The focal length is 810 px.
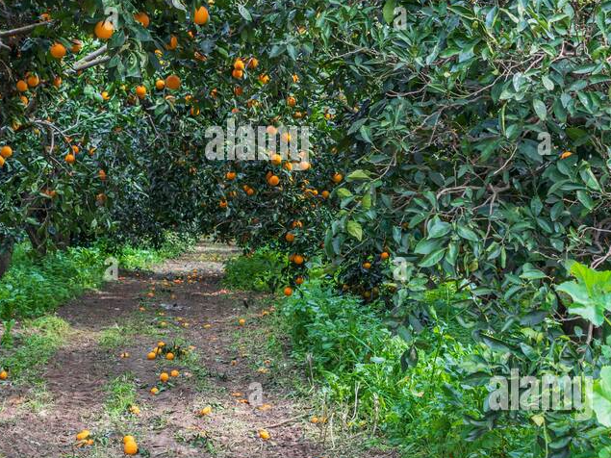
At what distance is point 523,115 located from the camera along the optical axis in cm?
261

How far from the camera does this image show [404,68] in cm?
312

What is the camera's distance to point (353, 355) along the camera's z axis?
5.39 m

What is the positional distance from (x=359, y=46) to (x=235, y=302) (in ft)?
22.2

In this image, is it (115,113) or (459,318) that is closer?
(459,318)

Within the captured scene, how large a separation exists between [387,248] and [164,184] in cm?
650

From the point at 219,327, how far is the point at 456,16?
18.9ft

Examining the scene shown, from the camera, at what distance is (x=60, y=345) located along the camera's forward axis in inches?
271

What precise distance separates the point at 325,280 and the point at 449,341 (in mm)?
2350

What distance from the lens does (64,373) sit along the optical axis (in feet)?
19.6

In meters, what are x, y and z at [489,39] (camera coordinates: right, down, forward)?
(0.56, -0.58, 2.49)

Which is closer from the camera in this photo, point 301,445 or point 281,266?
point 301,445

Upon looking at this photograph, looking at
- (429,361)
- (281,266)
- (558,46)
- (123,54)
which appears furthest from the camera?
(281,266)

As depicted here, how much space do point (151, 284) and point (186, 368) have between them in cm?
587

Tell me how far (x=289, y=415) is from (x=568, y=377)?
2.67m

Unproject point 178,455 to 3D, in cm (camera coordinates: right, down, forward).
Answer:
(-67, 118, 425)

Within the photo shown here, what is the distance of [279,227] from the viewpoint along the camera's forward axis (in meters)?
8.24

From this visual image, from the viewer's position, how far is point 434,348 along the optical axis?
489 cm

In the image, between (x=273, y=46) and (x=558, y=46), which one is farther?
(x=273, y=46)

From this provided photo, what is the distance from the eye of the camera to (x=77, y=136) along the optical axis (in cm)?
718

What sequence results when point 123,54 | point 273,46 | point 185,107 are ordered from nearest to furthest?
point 123,54 → point 273,46 → point 185,107

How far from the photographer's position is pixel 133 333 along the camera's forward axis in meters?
7.73

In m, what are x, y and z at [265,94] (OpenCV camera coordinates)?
(-0.29, -0.96, 5.70)
